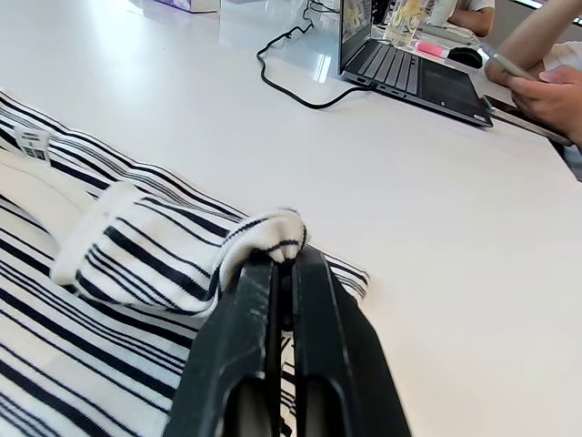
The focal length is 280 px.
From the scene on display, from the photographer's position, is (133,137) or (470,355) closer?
(470,355)

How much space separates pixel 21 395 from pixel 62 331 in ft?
0.087

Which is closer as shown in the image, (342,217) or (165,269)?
(165,269)

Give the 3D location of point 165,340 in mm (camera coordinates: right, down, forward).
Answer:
(-55, 46, 122)

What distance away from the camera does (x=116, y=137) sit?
8.74 inches

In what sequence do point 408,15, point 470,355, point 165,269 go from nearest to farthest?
point 165,269
point 470,355
point 408,15

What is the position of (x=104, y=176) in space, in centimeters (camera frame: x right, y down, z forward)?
(-12.1, -3.9, 18.1)

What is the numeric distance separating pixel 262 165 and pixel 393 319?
0.162 metres

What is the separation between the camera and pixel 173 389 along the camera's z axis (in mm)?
117

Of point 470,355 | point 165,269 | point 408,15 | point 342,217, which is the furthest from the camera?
point 408,15

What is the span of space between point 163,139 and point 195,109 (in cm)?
6.8

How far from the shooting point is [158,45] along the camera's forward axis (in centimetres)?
37.7

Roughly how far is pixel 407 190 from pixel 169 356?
24.6cm

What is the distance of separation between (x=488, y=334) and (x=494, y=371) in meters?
0.025

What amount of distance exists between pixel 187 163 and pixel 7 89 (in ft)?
0.592

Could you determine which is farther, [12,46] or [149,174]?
[12,46]

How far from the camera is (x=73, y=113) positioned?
23.1 centimetres

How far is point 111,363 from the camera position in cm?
11.8

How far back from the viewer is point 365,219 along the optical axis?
0.226m

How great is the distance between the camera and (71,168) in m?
0.179

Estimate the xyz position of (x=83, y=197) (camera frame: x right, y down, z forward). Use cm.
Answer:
(-12.0, -2.3, 16.1)

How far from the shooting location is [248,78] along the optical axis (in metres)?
0.365

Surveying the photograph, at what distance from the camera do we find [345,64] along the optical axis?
443mm
